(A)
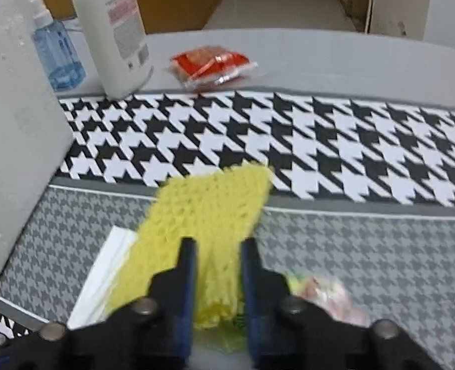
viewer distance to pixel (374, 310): 14.2 cm
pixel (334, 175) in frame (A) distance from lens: 20.5 cm
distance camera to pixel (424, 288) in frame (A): 14.4 cm
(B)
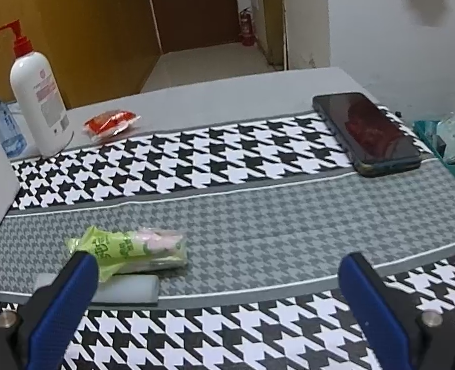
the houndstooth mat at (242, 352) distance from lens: 16.5 cm
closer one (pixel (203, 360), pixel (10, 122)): Pixel (203, 360)
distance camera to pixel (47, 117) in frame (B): 35.6 cm
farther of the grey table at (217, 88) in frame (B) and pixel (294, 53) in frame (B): Pixel (294, 53) in frame (B)
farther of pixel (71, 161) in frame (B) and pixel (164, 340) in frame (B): Pixel (71, 161) in frame (B)
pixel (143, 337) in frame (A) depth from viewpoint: 7.2 cm
